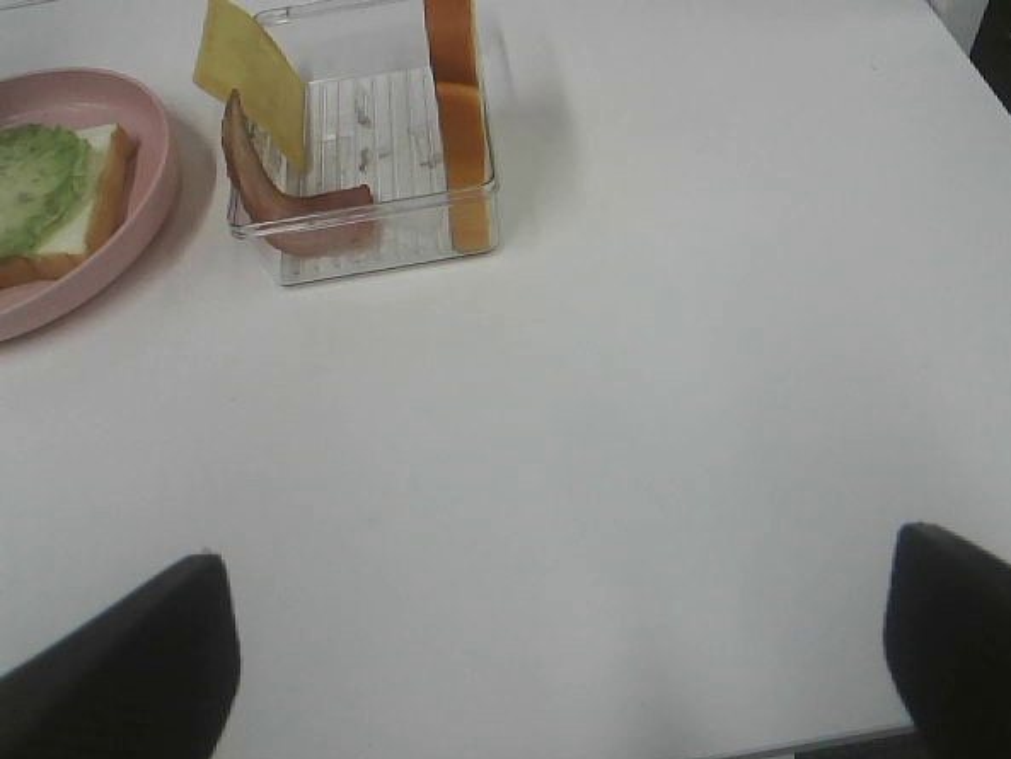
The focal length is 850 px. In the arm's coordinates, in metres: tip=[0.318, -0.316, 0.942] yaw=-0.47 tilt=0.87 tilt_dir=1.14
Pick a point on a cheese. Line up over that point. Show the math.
Cheese: pixel (241, 58)
Spot straight below the gripper: (558, 753)
Offset right in the image ≈ -0.167 m
Offset up in the image ≈ 0.347 m
Image right, in the arm's axes = (cos(yaw), sin(yaw)) = (cos(-0.47), sin(-0.47)) = (0.892, -0.453)
Image up, in the arm's axes = (-sin(yaw), cos(yaw)) = (0.453, 0.892)
Move = offset right × image right + offset up × image up = -0.167 × (0.892, -0.453) + 0.347 × (0.453, 0.892) = (0.008, 0.385) m
Goal = tip + move = (0.318, -0.316) + (0.008, 0.385) = (0.326, 0.069) m
Distance to move = √(0.008² + 0.385²) = 0.385 m
Lined up before moving (within 0.02 m)? 0.385 ≥ 0.02, so no
